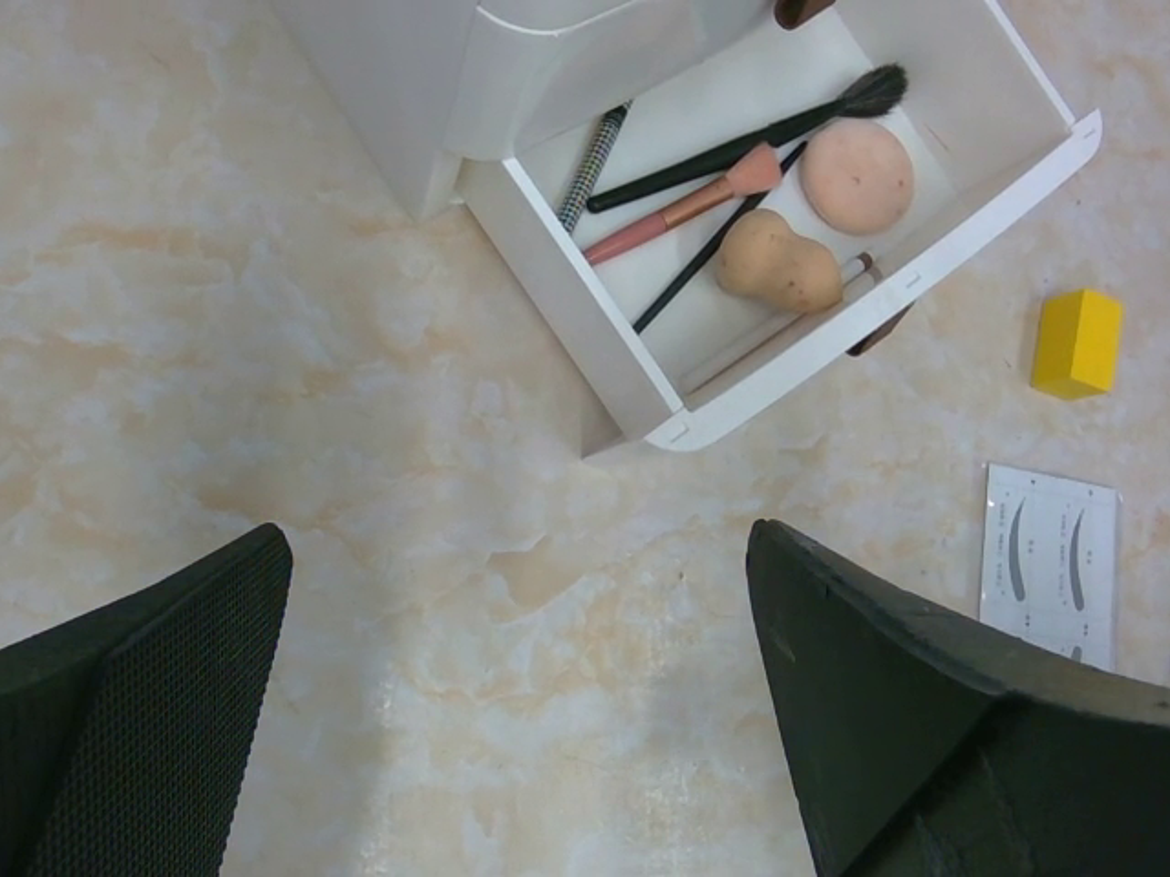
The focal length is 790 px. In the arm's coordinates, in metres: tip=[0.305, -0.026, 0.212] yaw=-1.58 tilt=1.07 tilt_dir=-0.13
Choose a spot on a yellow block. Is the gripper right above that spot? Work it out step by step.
Yellow block: pixel (1072, 364)
Where the gripper would land: (420, 567)
Gap right in the picture ≈ 0.322 m
Gap up in the picture ≈ 0.102 m
Picture right, in the arm's axes = (cos(yaw), sin(yaw)) = (cos(-1.58), sin(-1.58)) = (-0.009, -1.000)
Picture up, in the arm's axes = (-sin(yaw), cos(yaw)) = (1.000, -0.009)
Move = gap right × picture right + gap up × picture up = 0.322 × (-0.009, -1.000) + 0.102 × (1.000, -0.009) = (0.099, -0.323) m
Target = tip + move = (0.305, -0.026) + (0.099, -0.323) = (0.404, -0.349) m
Length of the move = √(0.099² + (-0.323)²) = 0.338 m
Lined up (within 0.02 m)? 0.338 ≥ 0.02, so no
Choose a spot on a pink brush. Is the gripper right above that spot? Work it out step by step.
Pink brush: pixel (754, 174)
Where the gripper would land: (420, 567)
Gap right in the picture ≈ 0.147 m
Gap up in the picture ≈ 0.180 m
Picture right, in the arm's axes = (cos(yaw), sin(yaw)) = (cos(-1.58), sin(-1.58)) = (-0.009, -1.000)
Picture up, in the arm's axes = (-sin(yaw), cos(yaw)) = (1.000, -0.009)
Move = gap right × picture right + gap up × picture up = 0.147 × (-0.009, -1.000) + 0.180 × (1.000, -0.009) = (0.179, -0.149) m
Target = tip + move = (0.305, -0.026) + (0.179, -0.149) = (0.484, -0.175) m
Length of the move = √(0.179² + (-0.149)²) = 0.233 m
Lined up (within 0.02 m)? 0.233 ≥ 0.02, so no
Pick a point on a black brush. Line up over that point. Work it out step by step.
Black brush: pixel (878, 90)
Where the gripper would land: (420, 567)
Gap right in the picture ≈ 0.213 m
Gap up in the picture ≈ 0.230 m
Picture right, in the arm's axes = (cos(yaw), sin(yaw)) = (cos(-1.58), sin(-1.58)) = (-0.009, -1.000)
Picture up, in the arm's axes = (-sin(yaw), cos(yaw)) = (1.000, -0.009)
Move = gap right × picture right + gap up × picture up = 0.213 × (-0.009, -1.000) + 0.230 × (1.000, -0.009) = (0.228, -0.215) m
Target = tip + move = (0.305, -0.026) + (0.228, -0.215) = (0.533, -0.241) m
Length of the move = √(0.228² + (-0.215)²) = 0.313 m
Already lined up (within 0.02 m)? 0.313 ≥ 0.02, so no
